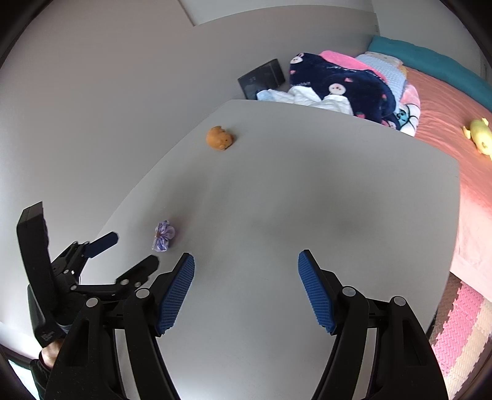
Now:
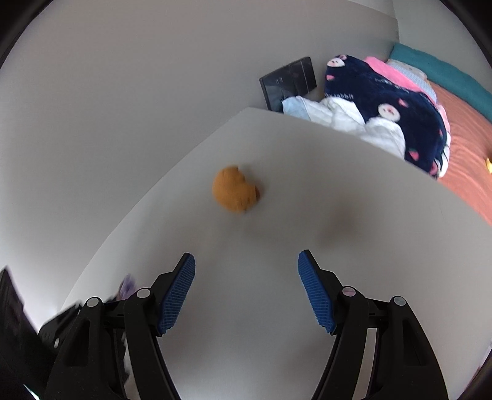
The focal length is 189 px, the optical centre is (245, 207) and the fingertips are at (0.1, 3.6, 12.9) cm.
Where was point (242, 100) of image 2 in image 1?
[226, 95]
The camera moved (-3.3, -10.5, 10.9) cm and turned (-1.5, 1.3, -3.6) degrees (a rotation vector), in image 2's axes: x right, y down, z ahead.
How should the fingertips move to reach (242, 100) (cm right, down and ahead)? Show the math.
Same point in image 1: (226, 95)
Lens distortion: too large to triangulate
Depth ≈ 28.6 cm
Right of the camera ≈ -0.6 cm
Down from the camera ≈ -18.2 cm
From the fingertips = (right, down, depth) - fingertips = (-0.6, -18.2, 28.6) - (0.1, 3.6, 12.9) = (-0.7, -21.8, 15.7) cm
Between the fingers? no
